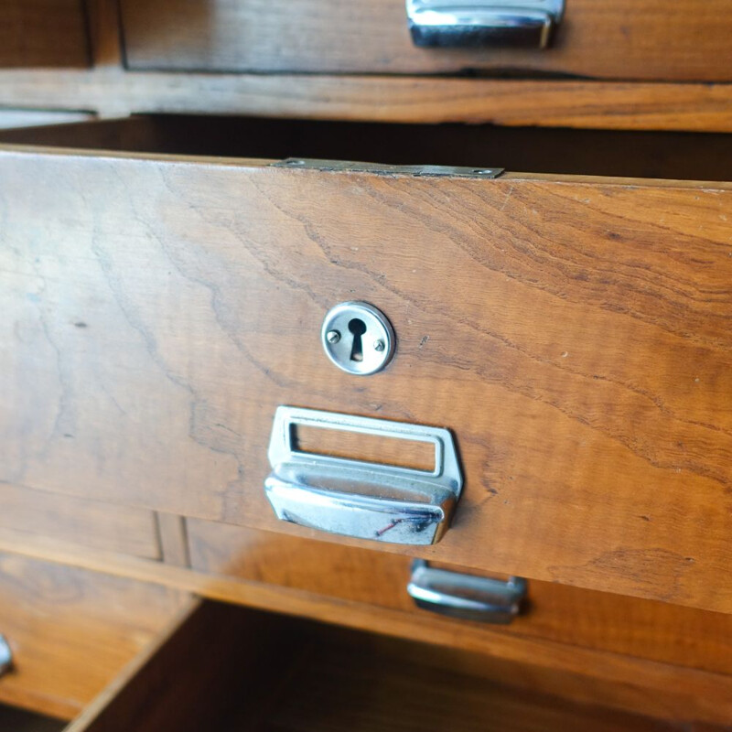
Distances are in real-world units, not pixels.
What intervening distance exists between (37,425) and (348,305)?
0.19 metres

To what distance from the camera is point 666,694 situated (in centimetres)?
55

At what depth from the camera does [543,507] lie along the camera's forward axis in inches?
13.0

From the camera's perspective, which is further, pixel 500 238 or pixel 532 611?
pixel 532 611

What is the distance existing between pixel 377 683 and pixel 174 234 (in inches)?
17.4

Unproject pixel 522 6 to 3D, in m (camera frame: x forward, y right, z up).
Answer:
(0.40, 0.08, 0.18)

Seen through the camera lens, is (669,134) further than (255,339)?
Yes

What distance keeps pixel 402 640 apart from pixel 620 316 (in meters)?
0.47

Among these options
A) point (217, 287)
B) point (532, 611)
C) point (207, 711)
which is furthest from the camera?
point (207, 711)

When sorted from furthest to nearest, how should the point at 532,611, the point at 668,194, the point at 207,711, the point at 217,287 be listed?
the point at 207,711 > the point at 532,611 > the point at 217,287 > the point at 668,194

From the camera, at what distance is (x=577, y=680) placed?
598mm

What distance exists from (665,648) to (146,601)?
1.06 feet

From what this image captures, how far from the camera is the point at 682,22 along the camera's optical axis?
40cm

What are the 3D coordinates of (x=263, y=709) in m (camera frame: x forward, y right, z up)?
(0.58, -0.08, -0.25)

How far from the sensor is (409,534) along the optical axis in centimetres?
34

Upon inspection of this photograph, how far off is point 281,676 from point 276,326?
40cm

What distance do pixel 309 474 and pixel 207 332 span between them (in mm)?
77

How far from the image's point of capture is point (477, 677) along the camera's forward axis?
633mm

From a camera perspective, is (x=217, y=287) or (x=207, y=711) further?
(x=207, y=711)

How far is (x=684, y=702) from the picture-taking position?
0.53 metres

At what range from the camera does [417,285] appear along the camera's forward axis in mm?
301

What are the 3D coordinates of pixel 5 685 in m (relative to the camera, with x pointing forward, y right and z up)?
(0.60, -0.27, -0.24)

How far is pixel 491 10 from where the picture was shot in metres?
0.40
